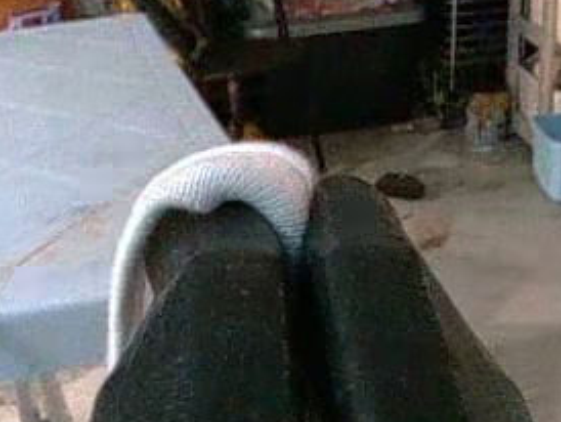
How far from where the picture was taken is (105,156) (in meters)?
0.613

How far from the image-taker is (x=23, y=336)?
422mm

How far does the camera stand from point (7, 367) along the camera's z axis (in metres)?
0.426

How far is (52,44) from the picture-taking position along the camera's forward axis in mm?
982

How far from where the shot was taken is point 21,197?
1.801 ft

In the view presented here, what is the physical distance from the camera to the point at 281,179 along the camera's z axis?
0.280 feet

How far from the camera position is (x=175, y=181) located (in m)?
0.087

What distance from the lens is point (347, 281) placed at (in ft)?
0.240

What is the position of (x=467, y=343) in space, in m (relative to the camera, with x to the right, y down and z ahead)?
(0.015, 0.011, 0.070)

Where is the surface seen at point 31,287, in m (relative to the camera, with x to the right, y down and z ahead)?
(-0.133, 0.041, 0.437)

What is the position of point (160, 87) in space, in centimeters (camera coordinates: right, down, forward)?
(-11.5, -11.9, 78.9)

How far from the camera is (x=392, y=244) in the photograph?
0.079 metres
